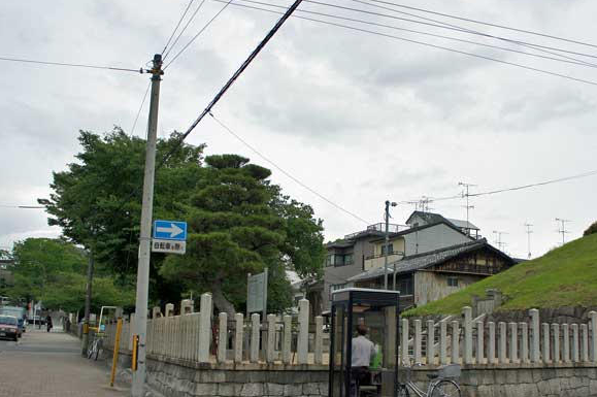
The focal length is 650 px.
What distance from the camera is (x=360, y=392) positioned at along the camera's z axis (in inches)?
474

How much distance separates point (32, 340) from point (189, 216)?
3013 centimetres

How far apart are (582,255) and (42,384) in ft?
80.7

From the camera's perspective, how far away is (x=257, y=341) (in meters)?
12.2

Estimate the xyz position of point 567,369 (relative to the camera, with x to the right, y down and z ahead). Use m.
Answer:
(6.93, 4.41, 16.11)

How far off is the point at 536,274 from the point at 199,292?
51.5 ft

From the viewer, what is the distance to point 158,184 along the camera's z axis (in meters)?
26.6

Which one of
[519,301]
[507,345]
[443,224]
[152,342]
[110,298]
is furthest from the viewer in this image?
[443,224]

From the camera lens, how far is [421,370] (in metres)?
13.7

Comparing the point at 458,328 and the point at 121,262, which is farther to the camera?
the point at 121,262

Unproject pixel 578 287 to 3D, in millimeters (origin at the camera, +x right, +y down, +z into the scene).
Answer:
(11026, 3483, 24663)

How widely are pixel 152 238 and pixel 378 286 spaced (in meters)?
40.3

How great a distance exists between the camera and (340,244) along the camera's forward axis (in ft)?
210

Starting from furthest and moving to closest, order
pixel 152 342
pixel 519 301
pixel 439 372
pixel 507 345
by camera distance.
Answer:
pixel 519 301
pixel 152 342
pixel 507 345
pixel 439 372

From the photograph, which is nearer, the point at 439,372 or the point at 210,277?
the point at 439,372

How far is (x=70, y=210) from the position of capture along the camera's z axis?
28.2 m

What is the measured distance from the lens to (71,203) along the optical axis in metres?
28.7

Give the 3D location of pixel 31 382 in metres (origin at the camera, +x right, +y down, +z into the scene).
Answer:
(-7.09, 4.90, 17.67)

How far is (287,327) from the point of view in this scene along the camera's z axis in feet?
40.4

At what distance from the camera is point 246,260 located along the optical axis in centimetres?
2034

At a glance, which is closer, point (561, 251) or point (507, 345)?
point (507, 345)

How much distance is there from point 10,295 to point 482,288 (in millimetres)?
61100

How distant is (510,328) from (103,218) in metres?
17.5
